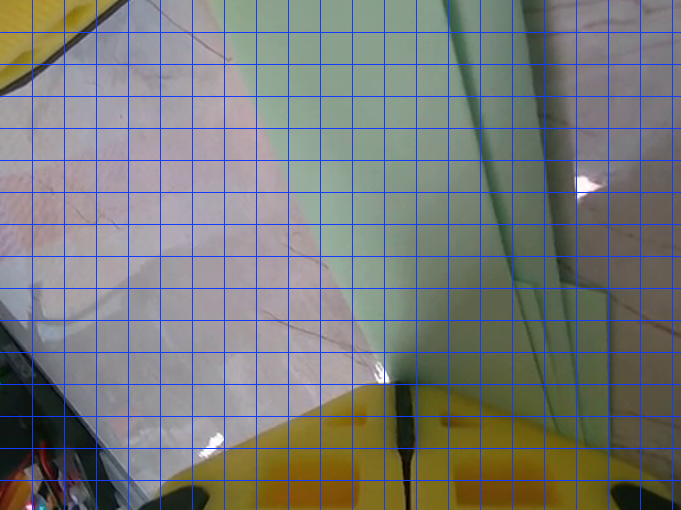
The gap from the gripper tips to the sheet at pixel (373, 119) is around 4.7 centimeters.
